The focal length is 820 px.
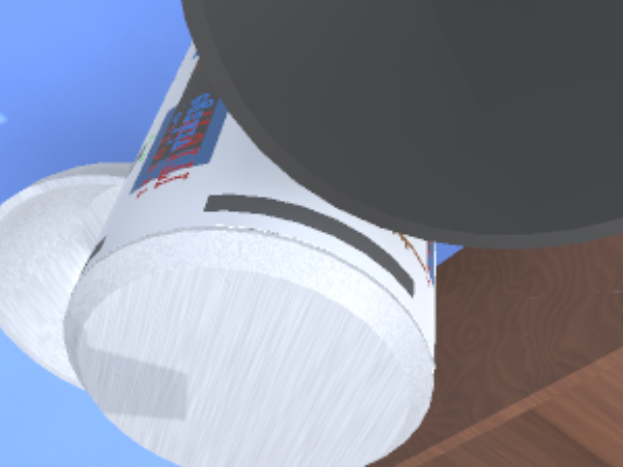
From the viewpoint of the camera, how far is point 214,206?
12.7 cm

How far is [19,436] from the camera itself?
1.253 feet

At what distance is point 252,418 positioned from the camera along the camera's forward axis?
14.6 centimetres

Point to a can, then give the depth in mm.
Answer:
(248,310), 127 mm

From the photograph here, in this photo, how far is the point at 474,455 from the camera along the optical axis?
277mm

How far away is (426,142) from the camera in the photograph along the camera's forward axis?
144 mm

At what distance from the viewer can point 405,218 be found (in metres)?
0.131
